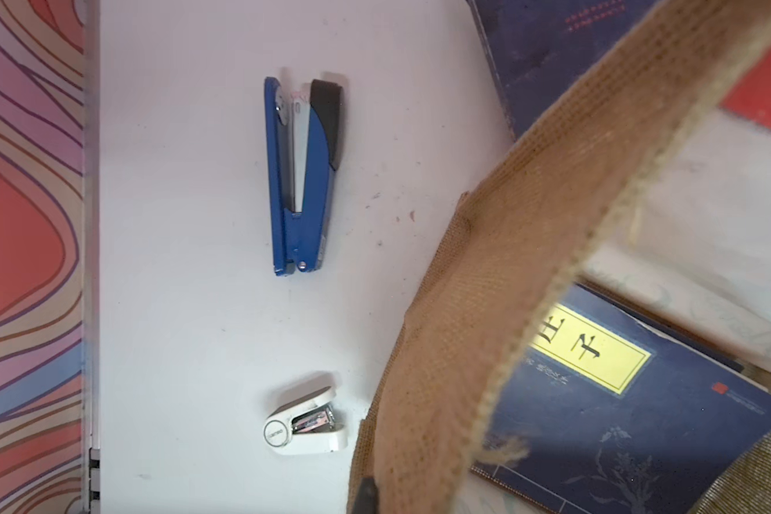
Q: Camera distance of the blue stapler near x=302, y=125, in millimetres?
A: 318 mm
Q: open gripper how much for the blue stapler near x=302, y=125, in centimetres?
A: 5.2 cm
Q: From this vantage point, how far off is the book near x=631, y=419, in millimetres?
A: 257 mm
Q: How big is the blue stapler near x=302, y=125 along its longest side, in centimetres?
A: 13.0 cm
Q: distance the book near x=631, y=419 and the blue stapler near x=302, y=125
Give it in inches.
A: 12.3 in
